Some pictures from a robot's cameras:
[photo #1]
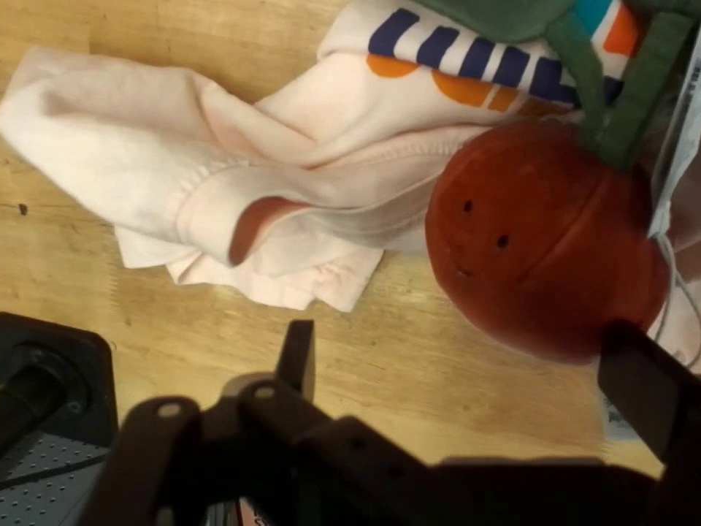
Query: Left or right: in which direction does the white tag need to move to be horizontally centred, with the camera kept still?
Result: left
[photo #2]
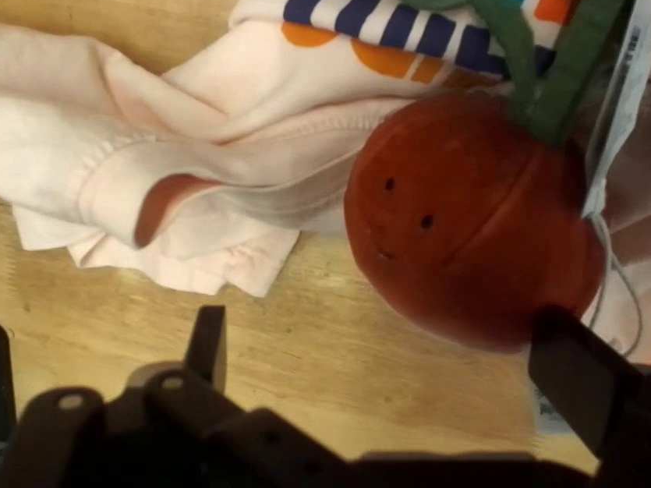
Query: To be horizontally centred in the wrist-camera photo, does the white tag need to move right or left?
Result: left
